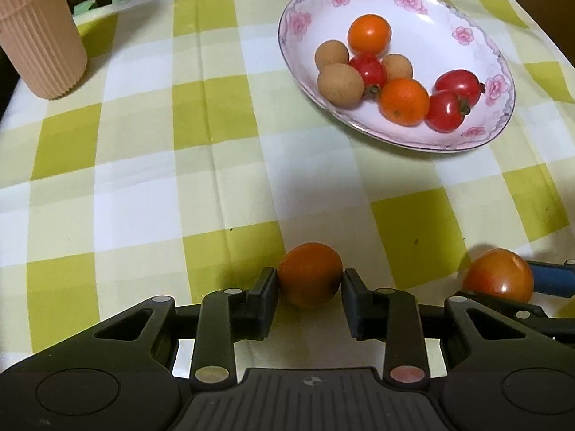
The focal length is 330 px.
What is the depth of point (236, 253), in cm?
17.6
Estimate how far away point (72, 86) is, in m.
0.20
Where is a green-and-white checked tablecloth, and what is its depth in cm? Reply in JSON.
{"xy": [144, 149], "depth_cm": 19.1}
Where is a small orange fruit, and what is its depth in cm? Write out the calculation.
Location: (309, 274)
Endpoints: (302, 244), (319, 305)
Apparent span = √((319 − 302)² + (305 − 244)²) = 63 px
True span ≈ 2.8 cm
Depth = focal length × true span / apparent span = 330 × 2.8 / 63 = 14.7 cm
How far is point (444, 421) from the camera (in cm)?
4.7
